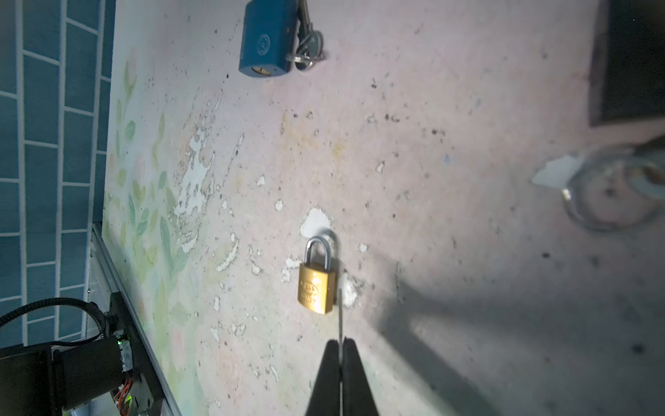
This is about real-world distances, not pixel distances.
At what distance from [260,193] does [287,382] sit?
0.113 metres

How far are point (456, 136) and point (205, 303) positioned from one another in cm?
22.3

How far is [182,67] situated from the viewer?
223mm

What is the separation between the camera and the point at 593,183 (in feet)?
0.220

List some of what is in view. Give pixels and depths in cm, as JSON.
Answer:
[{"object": "brass padlock", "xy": [316, 284], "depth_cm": 12.0}, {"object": "key", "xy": [339, 316], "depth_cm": 12.1}]

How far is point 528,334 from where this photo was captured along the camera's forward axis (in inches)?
3.02

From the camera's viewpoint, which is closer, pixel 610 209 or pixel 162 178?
pixel 610 209

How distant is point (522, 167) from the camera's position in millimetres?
77

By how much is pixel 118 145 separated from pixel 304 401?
0.436 metres

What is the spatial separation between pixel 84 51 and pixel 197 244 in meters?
0.443

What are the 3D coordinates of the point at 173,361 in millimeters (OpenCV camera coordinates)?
(-179, 145, 253)

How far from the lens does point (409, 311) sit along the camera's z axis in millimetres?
100

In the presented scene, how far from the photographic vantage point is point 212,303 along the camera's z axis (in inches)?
7.82

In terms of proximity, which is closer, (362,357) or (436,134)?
(436,134)

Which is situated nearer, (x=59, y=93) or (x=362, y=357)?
(x=362, y=357)

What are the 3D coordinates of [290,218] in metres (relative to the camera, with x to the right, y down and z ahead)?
(-0.029, 0.000, 0.140)

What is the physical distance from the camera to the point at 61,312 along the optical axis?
0.505 meters

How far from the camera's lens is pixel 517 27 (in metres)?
0.077
